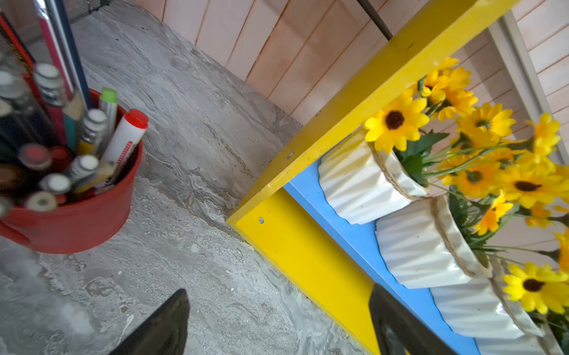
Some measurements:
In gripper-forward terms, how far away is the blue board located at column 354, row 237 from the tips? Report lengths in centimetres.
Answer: 11.1 cm
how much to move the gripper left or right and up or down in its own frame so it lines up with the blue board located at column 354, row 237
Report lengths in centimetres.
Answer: 8.4 cm right and 6.5 cm down
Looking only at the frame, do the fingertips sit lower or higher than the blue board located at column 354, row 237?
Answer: lower
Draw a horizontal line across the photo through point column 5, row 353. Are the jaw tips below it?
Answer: no
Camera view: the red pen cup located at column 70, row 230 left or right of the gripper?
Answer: left
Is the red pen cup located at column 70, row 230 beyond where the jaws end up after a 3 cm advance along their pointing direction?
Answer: yes
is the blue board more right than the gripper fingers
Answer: yes
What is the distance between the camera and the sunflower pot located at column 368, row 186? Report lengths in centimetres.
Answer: 18.8 cm
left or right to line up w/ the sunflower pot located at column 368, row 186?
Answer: right
